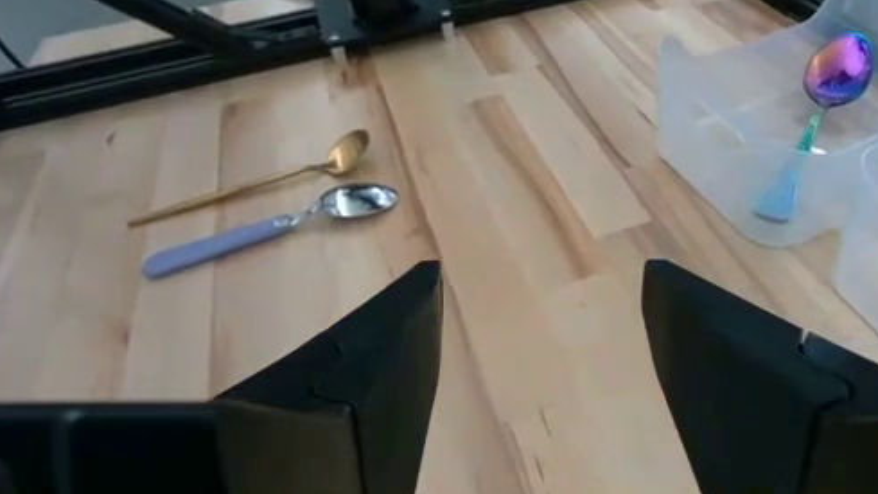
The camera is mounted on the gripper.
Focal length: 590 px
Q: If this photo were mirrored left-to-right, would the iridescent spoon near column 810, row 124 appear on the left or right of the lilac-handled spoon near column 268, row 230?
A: Left
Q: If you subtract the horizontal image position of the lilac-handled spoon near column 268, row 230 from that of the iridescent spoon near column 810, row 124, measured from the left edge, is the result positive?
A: Yes
